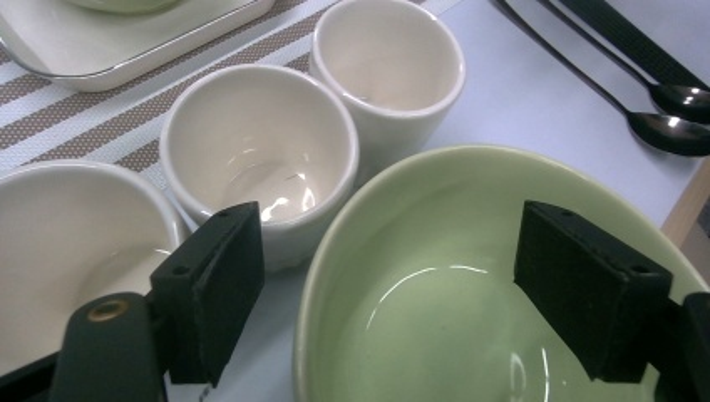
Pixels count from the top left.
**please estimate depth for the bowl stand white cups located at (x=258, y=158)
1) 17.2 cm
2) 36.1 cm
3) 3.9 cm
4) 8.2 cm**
1

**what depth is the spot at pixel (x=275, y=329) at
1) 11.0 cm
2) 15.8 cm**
2

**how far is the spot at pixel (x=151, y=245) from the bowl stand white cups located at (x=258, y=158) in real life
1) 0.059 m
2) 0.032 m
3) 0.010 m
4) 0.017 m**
1

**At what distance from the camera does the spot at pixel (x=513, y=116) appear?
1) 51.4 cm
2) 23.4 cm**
2

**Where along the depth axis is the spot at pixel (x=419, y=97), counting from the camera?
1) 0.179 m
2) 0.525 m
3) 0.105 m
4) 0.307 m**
1

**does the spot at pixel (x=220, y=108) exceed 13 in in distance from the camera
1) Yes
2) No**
2

